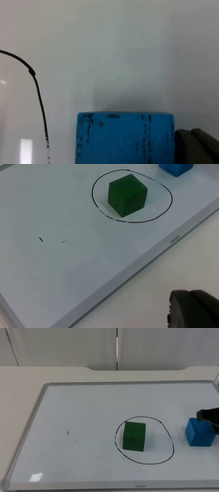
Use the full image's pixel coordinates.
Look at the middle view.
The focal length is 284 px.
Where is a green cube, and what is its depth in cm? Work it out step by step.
Location: (127, 194)
Opposite edges: (109, 203), (145, 186)
Size in the image = √((145 - 109)² + (203 - 186)²) = 40 px
True size ≈ 7.4 cm
Distance from the camera = focal length · true size / size in the image = 284 · 7.4 / 40 = 52.5 cm
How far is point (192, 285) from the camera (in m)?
0.43
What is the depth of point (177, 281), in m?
0.44
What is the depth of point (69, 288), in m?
0.43
